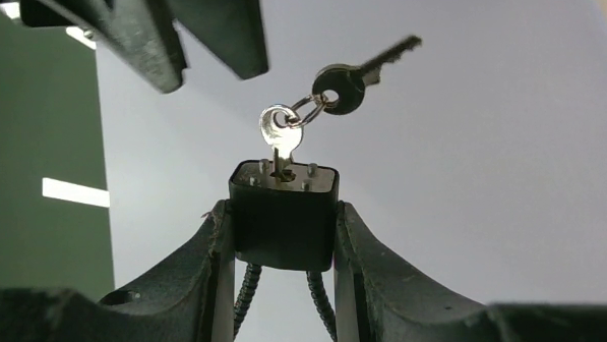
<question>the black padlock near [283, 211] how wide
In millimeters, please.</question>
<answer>32 mm</answer>
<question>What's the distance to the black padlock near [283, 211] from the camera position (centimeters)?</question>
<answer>13.1 cm</answer>
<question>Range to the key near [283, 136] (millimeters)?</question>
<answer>130 mm</answer>
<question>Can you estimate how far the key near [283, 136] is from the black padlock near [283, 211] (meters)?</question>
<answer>0.022 m</answer>
